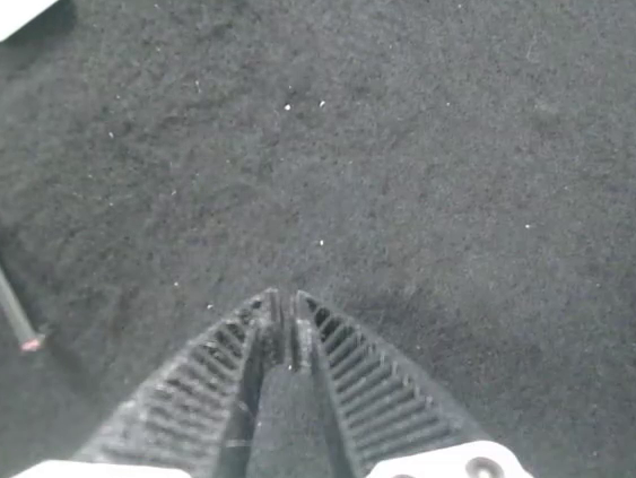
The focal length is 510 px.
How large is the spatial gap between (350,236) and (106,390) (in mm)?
84

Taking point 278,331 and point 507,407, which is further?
point 507,407

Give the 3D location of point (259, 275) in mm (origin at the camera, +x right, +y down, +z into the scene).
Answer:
(-18, 11, 155)

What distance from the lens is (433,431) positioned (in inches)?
3.38

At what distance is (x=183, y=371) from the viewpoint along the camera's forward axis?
0.098 metres

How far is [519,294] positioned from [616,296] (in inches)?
1.17

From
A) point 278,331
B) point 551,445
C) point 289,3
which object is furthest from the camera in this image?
point 289,3

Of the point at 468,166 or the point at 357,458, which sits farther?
the point at 468,166

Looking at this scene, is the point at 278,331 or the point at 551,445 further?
the point at 551,445

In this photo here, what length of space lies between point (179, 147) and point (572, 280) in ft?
0.419

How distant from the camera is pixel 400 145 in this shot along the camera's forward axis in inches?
6.39

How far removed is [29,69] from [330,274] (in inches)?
4.49

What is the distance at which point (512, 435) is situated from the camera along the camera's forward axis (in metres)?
0.148

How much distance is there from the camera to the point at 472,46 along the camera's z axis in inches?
6.61

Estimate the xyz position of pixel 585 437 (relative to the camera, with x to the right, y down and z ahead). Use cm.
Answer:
(7.8, 5.8, 14.8)

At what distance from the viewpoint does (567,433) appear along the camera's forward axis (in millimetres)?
148

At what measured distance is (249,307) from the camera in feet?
0.398

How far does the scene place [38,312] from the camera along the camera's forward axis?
15.2 centimetres

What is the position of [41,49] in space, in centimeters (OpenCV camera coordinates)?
(-8.7, -6.0, 16.5)

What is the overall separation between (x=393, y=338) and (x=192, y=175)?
0.259ft

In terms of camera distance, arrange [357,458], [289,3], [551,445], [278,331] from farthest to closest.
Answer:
[289,3]
[551,445]
[278,331]
[357,458]

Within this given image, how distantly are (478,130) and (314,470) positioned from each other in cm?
11.5

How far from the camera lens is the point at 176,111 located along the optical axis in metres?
0.163
